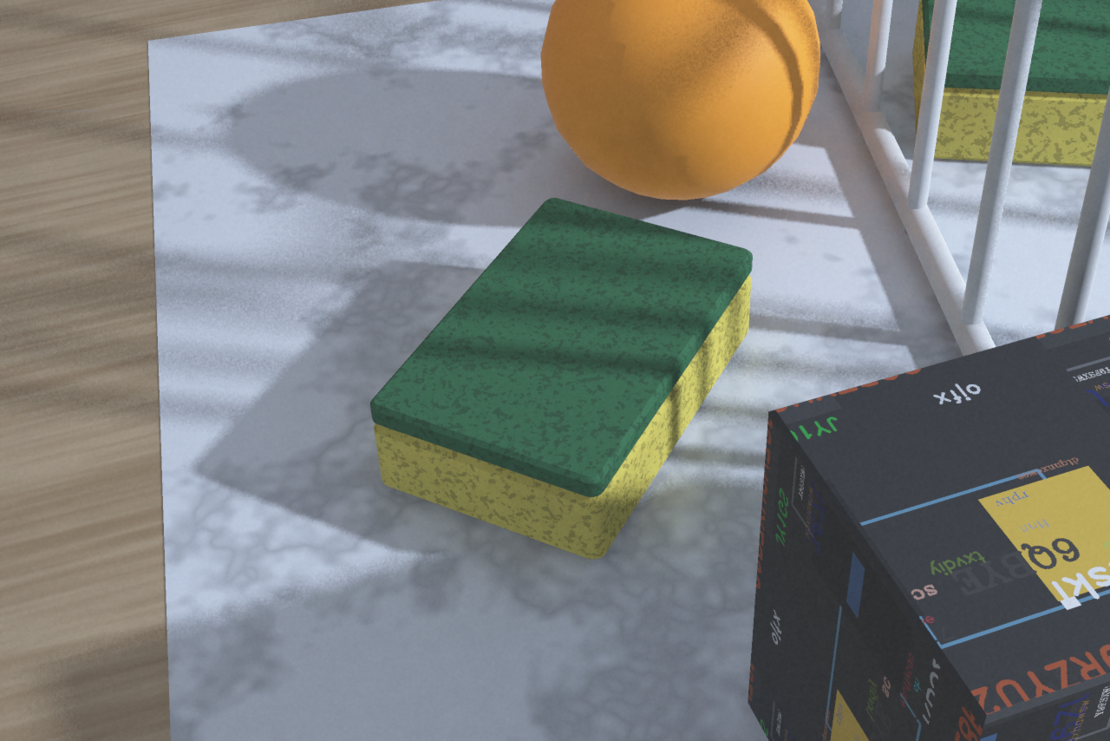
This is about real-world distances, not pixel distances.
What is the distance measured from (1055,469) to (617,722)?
0.106 m

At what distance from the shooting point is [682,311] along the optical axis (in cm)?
35.5

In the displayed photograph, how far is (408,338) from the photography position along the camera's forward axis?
393 millimetres

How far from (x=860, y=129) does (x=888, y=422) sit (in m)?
0.218

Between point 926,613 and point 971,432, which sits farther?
point 971,432

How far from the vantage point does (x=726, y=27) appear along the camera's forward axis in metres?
0.385

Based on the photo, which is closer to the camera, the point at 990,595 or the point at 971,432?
the point at 990,595

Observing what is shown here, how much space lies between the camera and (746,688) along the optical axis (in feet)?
1.010

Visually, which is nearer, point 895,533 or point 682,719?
point 895,533

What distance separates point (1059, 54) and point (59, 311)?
28.0 centimetres

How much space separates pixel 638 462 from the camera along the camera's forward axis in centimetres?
33.6

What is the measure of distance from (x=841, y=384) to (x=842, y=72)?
133mm

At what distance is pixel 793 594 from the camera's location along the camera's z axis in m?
0.263

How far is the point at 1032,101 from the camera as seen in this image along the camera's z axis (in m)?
0.424

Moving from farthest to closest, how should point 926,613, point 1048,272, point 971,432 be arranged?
point 1048,272
point 971,432
point 926,613

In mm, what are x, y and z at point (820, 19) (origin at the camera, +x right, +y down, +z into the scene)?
(84, -111, 489)

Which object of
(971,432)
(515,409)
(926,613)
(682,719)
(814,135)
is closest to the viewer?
(926,613)

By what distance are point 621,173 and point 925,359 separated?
93 millimetres

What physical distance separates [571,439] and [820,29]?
0.218m

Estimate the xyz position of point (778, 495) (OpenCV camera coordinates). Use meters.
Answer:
(0.037, 0.021, 0.258)

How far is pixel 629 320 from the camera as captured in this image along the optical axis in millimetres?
354

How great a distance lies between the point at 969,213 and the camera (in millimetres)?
423

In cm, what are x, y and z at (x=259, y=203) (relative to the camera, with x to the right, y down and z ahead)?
(-8.4, -4.8, 44.0)
